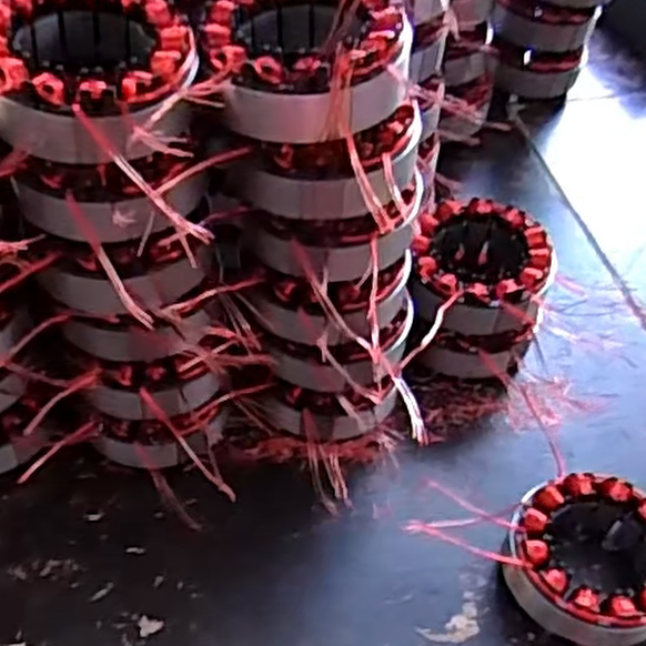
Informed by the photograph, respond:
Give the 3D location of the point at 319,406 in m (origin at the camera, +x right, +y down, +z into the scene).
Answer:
(-0.003, 0.048, 0.477)

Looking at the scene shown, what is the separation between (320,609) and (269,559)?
0.129ft

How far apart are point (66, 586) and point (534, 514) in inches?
9.66

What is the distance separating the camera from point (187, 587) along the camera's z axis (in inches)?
16.91

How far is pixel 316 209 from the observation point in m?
0.392

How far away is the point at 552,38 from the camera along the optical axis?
0.718 meters

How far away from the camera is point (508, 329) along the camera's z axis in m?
0.507

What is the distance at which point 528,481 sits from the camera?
1.621 ft

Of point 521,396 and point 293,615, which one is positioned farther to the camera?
point 521,396

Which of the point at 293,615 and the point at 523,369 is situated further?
the point at 523,369

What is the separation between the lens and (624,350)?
0.574 meters

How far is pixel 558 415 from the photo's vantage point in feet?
1.742

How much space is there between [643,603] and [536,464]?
0.360ft

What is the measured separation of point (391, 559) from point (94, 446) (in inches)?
7.08

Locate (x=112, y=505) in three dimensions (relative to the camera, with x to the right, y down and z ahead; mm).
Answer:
(-117, 101, 460)

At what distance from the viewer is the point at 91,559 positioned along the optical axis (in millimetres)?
438

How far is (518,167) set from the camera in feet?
2.318

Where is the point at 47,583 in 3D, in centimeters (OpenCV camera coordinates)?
(-14.4, 13.5, 42.6)

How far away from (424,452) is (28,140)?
0.288m

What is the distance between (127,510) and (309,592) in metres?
0.110
